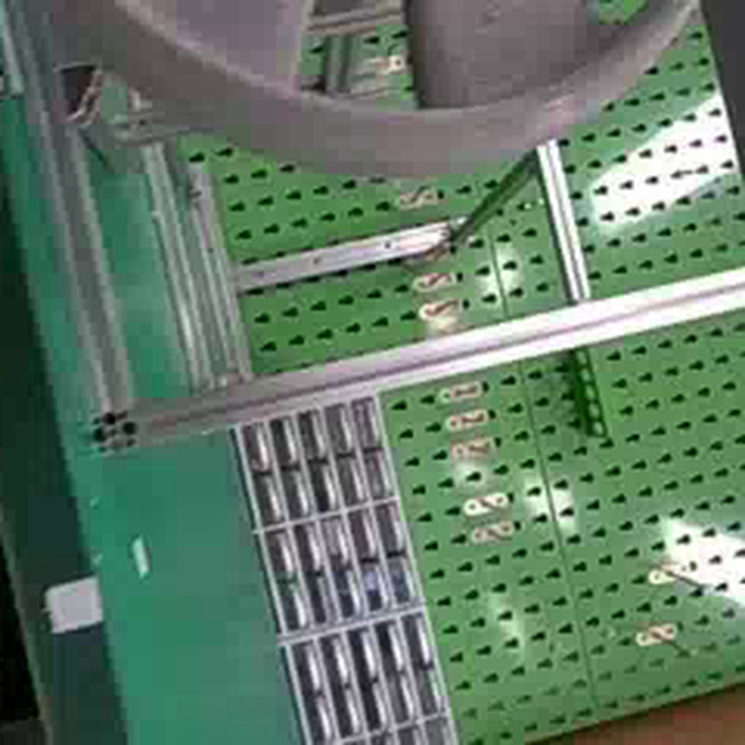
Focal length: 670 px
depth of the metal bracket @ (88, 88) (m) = 0.335
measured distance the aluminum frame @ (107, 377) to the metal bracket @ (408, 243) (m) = 0.881
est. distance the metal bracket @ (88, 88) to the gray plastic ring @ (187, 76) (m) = 0.166
